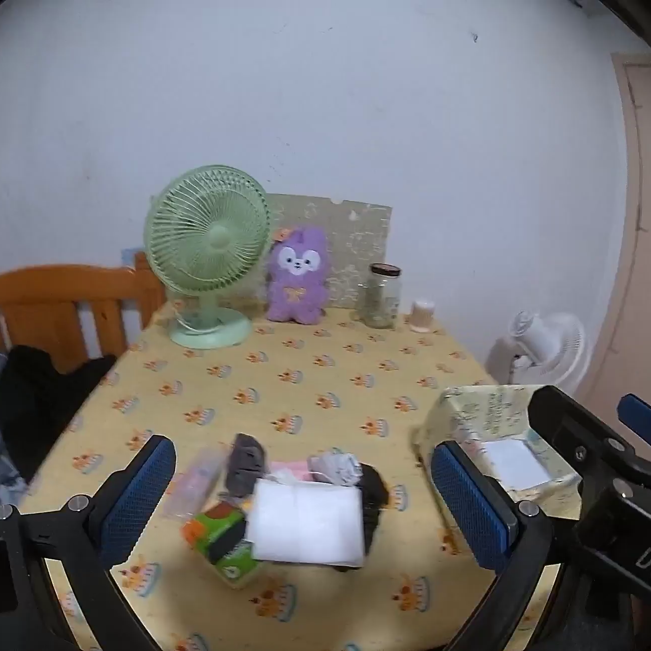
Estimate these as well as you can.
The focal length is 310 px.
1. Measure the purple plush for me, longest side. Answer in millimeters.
224 mm
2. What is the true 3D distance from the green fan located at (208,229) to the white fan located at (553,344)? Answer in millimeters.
881 mm
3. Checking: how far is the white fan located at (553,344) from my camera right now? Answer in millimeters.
644 mm
